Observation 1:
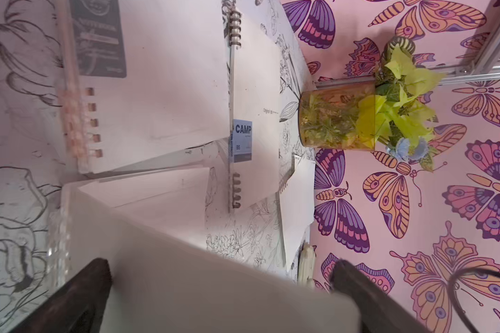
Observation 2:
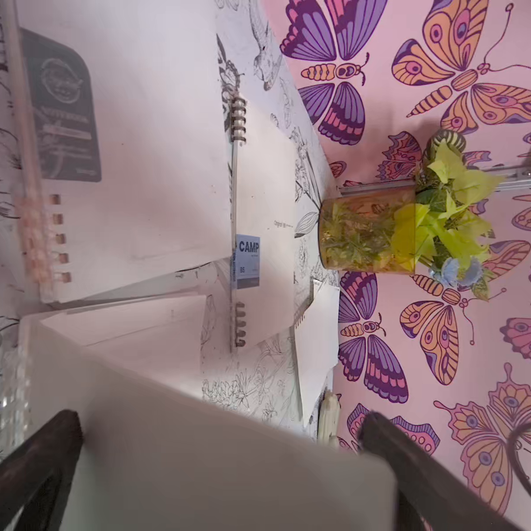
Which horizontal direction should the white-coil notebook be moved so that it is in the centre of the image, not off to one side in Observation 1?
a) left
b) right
b) right
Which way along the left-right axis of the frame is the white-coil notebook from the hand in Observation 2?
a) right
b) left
b) left
